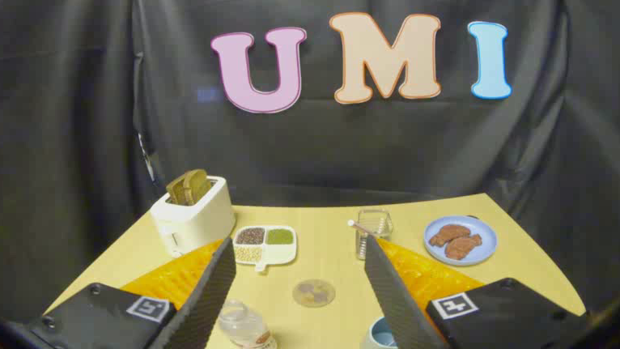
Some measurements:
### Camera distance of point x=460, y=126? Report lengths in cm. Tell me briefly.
The z-distance from the camera to point x=460, y=126 is 76.5 centimeters.

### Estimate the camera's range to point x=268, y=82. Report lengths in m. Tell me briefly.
The estimated depth of point x=268, y=82 from the camera is 0.742 meters.

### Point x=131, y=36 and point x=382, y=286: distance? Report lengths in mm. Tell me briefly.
The distance of point x=131, y=36 from point x=382, y=286 is about 1066 millimeters.

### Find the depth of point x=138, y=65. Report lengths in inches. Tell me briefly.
Along the camera's viewing axis, point x=138, y=65 is 28.3 inches out.

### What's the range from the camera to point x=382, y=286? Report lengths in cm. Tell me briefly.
From where the picture was taken, point x=382, y=286 is about 11.6 centimeters away.

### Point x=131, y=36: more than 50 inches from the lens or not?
No.

